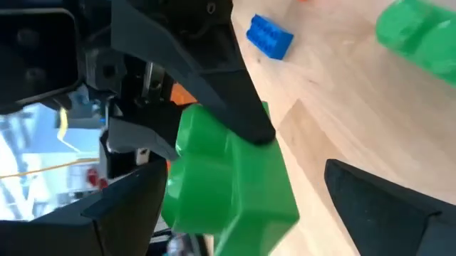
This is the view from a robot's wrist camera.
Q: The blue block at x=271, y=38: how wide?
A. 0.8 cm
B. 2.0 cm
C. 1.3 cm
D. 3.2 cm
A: D. 3.2 cm
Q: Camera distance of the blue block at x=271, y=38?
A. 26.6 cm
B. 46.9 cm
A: A. 26.6 cm
